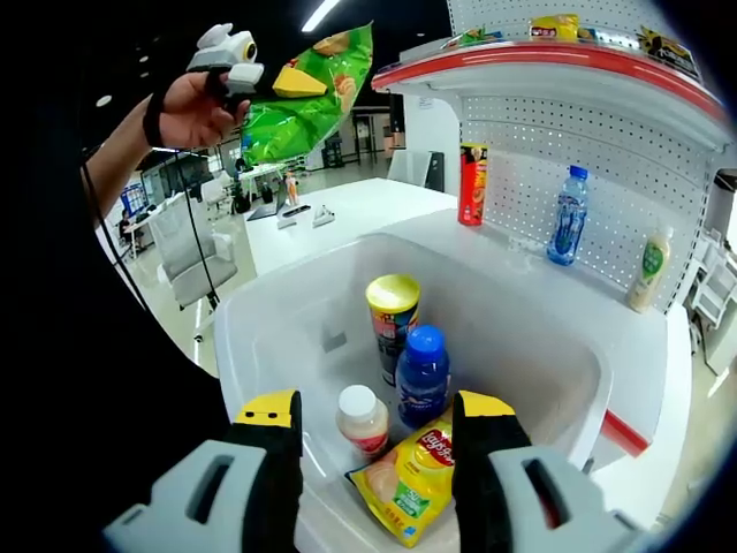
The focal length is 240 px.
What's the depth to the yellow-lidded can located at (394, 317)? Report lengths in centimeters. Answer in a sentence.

In camera coordinates, the yellow-lidded can located at (394, 317) has a depth of 29.7 centimeters.

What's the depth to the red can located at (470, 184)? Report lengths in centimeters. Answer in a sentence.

In camera coordinates, the red can located at (470, 184) has a depth of 52.9 centimeters.

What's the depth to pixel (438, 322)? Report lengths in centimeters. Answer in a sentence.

In camera coordinates, pixel (438, 322) has a depth of 35.0 centimeters.

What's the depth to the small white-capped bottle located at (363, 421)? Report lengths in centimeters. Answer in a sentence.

In camera coordinates, the small white-capped bottle located at (363, 421) has a depth of 21.5 centimeters.

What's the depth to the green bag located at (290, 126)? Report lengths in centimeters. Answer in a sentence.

In camera coordinates, the green bag located at (290, 126) has a depth of 17.6 centimeters.

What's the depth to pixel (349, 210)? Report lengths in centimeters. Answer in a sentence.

In camera coordinates, pixel (349, 210) has a depth of 127.6 centimeters.

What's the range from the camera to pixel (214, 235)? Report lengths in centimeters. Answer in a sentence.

The camera sees pixel (214, 235) at a depth of 150.2 centimeters.

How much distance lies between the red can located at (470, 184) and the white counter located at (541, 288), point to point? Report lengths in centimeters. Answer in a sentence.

Going straight from the red can located at (470, 184) to the white counter located at (541, 288) covers 30.5 centimeters.

